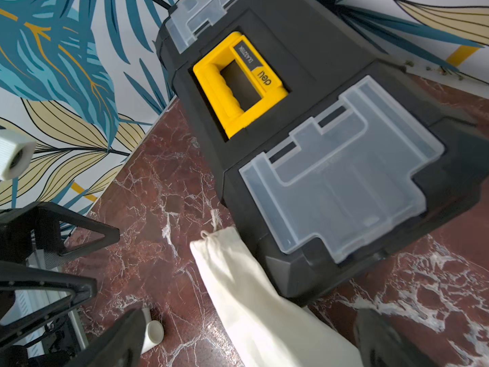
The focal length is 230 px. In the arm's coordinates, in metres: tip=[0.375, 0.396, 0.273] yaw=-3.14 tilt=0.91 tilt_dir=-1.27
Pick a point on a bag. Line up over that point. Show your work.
Bag: at (267, 325)
Going straight down, the gripper lands at: (293, 307)
Error right in the image ≈ -0.016 m
Error up in the image ≈ -0.011 m
Image right, in the arm's axes = (cos(yaw), sin(yaw)) = (cos(-3.14), sin(-3.14)) = (-1.000, -0.002)
Image up, in the arm's axes = (-sin(yaw), cos(yaw)) = (0.002, -1.000)
Move = error right × image right + error up × image up = -0.016 × (-1.000, -0.002) + (-0.011) × (0.002, -1.000) = (0.016, 0.011) m
New position = tip + move = (0.375, 0.396) + (0.016, 0.011) = (0.391, 0.407) m
Length of the move = √(0.016² + 0.011²) = 0.019 m
Lined up before moving (within 0.02 m)? 0.019 < 0.02, so yes
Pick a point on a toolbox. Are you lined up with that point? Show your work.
Toolbox: at (317, 77)
Going straight down, the gripper lands at: (293, 307)
Error right in the image ≈ 0.038 m
Error up in the image ≈ 0.176 m
Image right, in the arm's axes = (cos(yaw), sin(yaw)) = (cos(-3.14), sin(-3.14)) = (-1.000, -0.002)
Image up, in the arm's axes = (-sin(yaw), cos(yaw)) = (0.002, -1.000)
Move = error right × image right + error up × image up = 0.038 × (-1.000, -0.002) + 0.176 × (0.002, -1.000) = (-0.038, -0.176) m
New position = tip + move = (0.375, 0.396) + (-0.038, -0.176) = (0.337, 0.220) m
Length of the move = √((-0.038)² + (-0.176)²) = 0.180 m
Lined up (within 0.02 m)? 0.180 ≥ 0.02, so no
